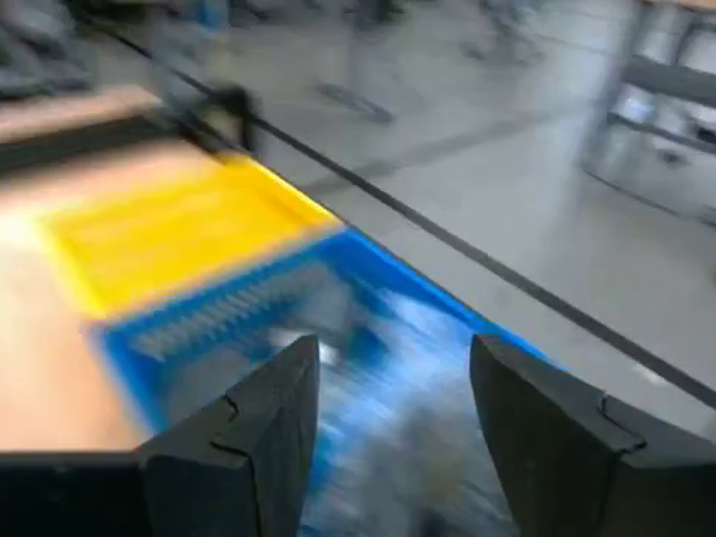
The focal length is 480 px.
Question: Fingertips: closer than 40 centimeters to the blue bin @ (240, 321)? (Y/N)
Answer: Y

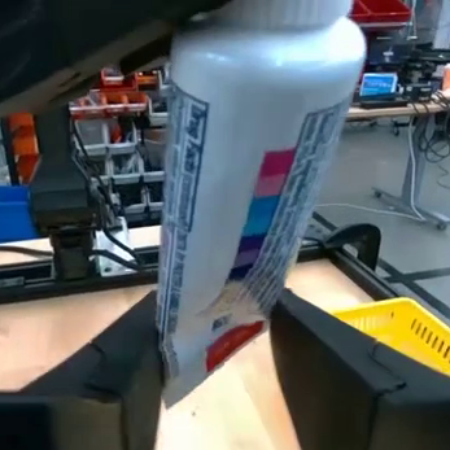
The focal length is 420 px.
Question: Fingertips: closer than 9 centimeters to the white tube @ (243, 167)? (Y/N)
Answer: Y

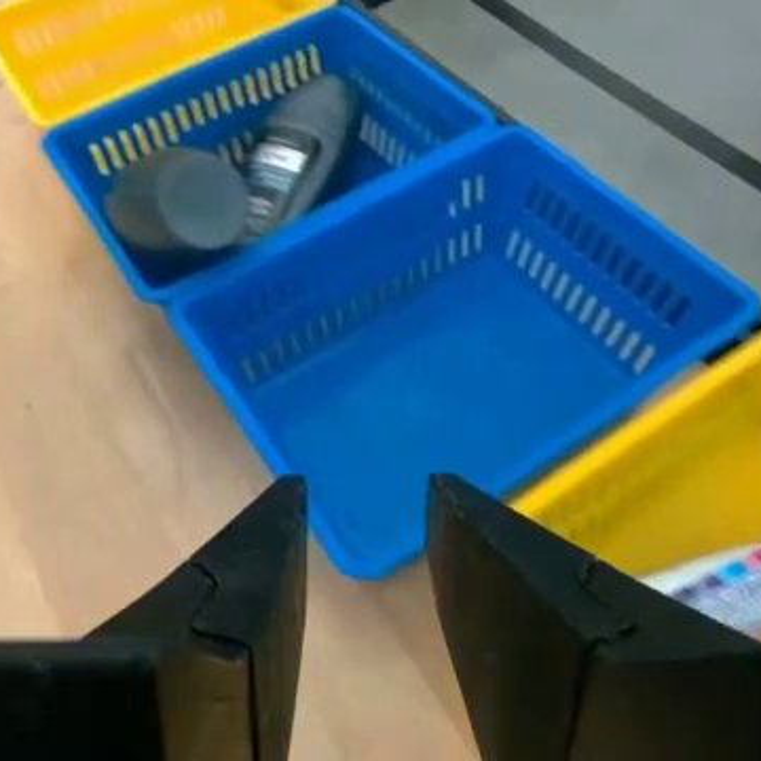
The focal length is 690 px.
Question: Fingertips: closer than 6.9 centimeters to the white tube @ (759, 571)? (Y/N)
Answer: N

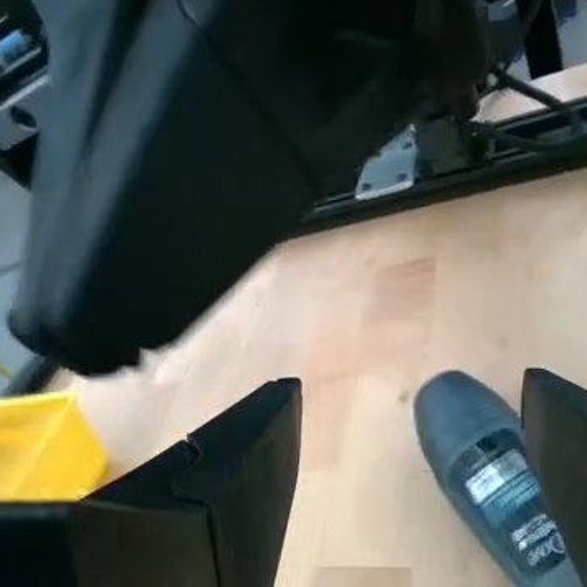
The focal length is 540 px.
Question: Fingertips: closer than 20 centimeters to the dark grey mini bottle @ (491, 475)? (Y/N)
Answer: Y

